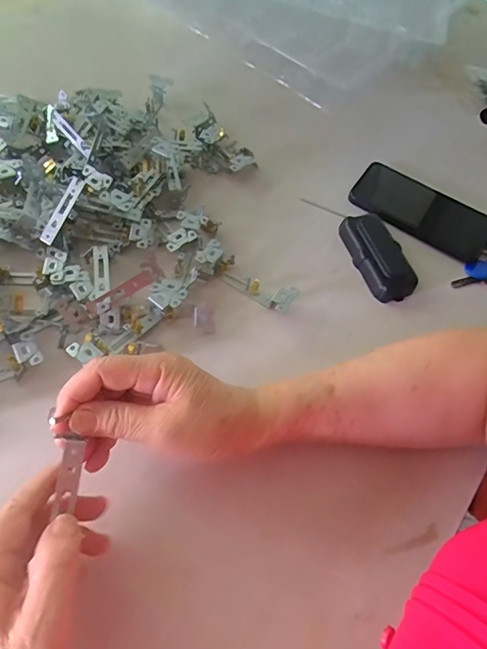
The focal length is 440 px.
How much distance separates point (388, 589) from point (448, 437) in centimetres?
12.8

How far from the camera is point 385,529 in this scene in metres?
0.349

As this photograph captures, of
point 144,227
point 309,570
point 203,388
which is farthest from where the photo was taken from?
point 144,227

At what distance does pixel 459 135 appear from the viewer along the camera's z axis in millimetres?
620

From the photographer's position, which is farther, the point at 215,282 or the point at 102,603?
the point at 215,282

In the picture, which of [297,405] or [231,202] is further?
[231,202]

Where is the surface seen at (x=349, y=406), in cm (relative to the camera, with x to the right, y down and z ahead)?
(8.1, 6.3, 33.3)

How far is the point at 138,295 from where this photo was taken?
16.24 inches

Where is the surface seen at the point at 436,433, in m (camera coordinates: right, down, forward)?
(0.159, 0.090, 0.359)

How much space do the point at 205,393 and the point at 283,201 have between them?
30.8cm

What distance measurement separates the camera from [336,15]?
48.5 cm

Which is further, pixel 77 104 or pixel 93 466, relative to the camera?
pixel 77 104

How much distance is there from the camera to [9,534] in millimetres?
255

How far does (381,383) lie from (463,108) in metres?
0.554

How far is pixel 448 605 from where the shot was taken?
9.11 inches

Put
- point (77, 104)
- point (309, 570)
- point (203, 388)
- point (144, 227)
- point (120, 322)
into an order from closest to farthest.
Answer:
point (203, 388)
point (309, 570)
point (120, 322)
point (144, 227)
point (77, 104)

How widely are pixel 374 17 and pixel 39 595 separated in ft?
1.915

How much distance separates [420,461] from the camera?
37.3cm

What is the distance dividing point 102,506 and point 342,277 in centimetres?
31.9

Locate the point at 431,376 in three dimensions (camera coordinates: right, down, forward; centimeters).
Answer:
(14.8, 4.1, 34.5)

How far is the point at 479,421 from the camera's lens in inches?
14.14

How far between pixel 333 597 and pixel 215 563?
9.2 cm

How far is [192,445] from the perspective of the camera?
295 mm
